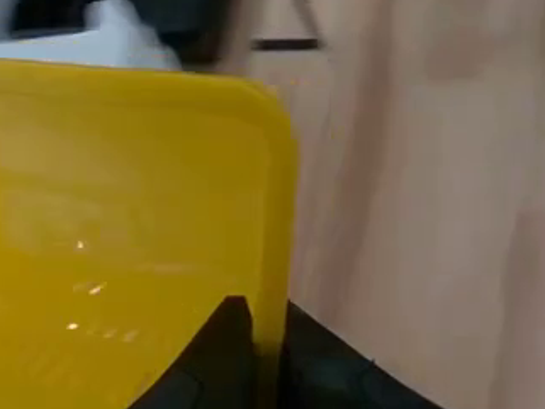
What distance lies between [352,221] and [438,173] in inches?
3.12

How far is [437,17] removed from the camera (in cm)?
51.0

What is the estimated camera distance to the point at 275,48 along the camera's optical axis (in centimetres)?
55.3

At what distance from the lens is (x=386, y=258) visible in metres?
0.461

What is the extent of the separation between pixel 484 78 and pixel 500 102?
25mm

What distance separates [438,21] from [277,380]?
1.586ft

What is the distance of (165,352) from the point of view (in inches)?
6.99

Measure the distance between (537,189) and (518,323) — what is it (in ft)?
0.342

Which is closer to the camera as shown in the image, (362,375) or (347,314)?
(362,375)

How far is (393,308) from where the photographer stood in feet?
1.470

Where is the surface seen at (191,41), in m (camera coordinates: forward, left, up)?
(0.337, 0.051, 0.099)

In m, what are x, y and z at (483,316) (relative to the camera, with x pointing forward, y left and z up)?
(0.428, -0.157, -0.085)

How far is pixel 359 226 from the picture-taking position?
0.475 metres

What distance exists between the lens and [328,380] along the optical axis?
72 millimetres

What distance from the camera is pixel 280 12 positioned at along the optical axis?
1.848 feet

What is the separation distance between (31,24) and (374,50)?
11.70 inches

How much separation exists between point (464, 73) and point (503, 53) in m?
0.034

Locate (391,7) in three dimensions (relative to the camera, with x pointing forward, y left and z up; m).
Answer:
(0.526, -0.107, 0.180)

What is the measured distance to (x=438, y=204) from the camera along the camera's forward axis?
461mm

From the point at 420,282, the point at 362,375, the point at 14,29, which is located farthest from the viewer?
the point at 420,282

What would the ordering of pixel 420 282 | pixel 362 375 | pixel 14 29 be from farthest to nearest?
pixel 420 282, pixel 14 29, pixel 362 375

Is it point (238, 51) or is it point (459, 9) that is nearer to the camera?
point (238, 51)

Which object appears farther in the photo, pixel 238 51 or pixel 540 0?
pixel 540 0
